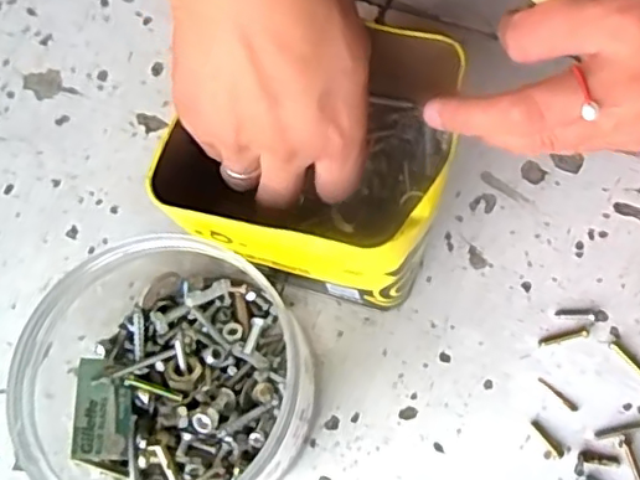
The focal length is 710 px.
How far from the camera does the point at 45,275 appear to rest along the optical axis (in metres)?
0.41

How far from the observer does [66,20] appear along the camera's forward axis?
0.46m

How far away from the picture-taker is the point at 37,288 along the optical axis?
404 mm

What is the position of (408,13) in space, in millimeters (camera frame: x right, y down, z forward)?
(54, -135, 414)

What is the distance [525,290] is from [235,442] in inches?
6.39

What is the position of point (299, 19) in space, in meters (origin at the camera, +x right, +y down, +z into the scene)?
(-0.007, -0.081, 0.260)

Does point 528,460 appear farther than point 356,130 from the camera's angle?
Yes

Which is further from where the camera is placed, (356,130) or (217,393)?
(217,393)

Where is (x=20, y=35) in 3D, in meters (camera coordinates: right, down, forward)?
(-0.182, -0.127, 0.456)

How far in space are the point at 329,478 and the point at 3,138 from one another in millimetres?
269

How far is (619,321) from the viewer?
354 mm

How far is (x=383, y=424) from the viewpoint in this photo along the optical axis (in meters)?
0.36

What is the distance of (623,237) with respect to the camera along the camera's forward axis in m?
0.36

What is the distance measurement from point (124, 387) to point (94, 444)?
0.091 ft

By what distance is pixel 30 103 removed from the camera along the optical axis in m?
0.44

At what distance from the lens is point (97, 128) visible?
428 mm

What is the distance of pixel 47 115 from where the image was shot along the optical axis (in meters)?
0.44

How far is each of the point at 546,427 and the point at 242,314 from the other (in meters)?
0.16

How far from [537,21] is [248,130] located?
0.394ft

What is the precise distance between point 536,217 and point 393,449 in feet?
0.47
